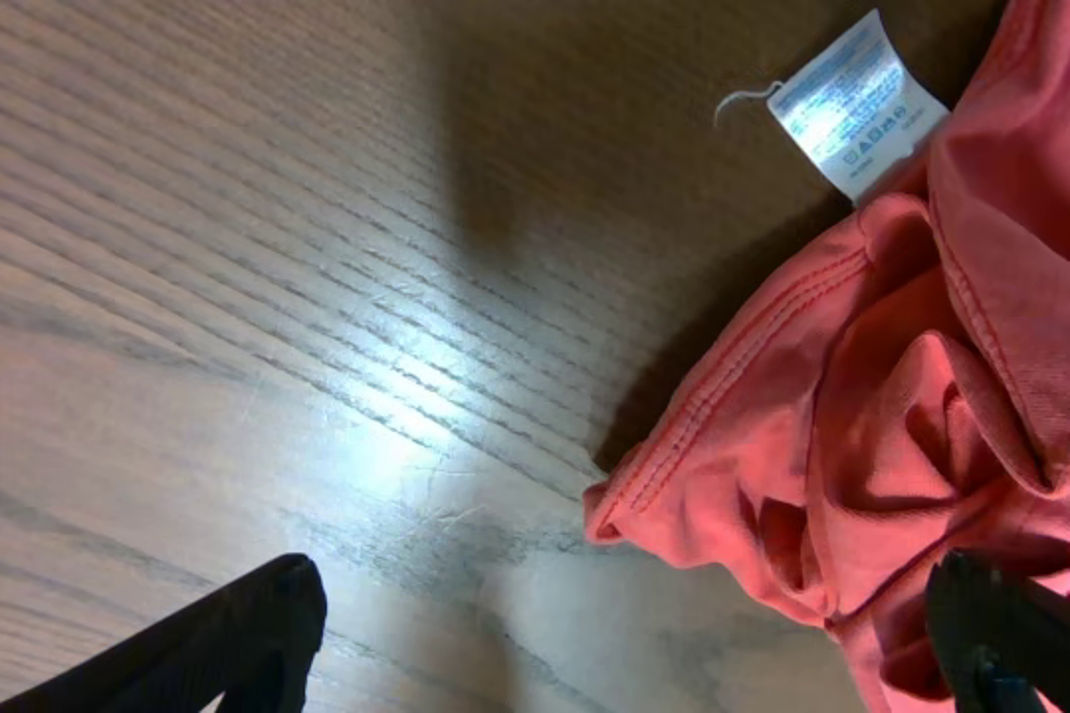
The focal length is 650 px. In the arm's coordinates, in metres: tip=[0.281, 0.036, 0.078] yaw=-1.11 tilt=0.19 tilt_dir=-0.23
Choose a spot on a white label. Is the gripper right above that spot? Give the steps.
White label: pixel (853, 107)
Going straight down, the gripper lands at: (585, 380)
Offset right in the picture ≈ 0.070 m
Offset up in the picture ≈ 0.073 m
Picture right, in the arm's axes = (cos(yaw), sin(yaw)) = (cos(-1.11), sin(-1.11)) = (0.445, -0.896)
Picture up, in the arm's axes = (-sin(yaw), cos(yaw)) = (0.896, 0.445)
Move = offset right · picture right + offset up · picture up = 0.070 · (0.445, -0.896) + 0.073 · (0.896, 0.445) = (0.097, -0.030) m
Goal = tip + move = (0.281, 0.036) + (0.097, -0.030) = (0.378, 0.006) m
Distance to move = √(0.097² + (-0.030)²) = 0.102 m
Lined up (within 0.02 m)? 0.102 ≥ 0.02, so no
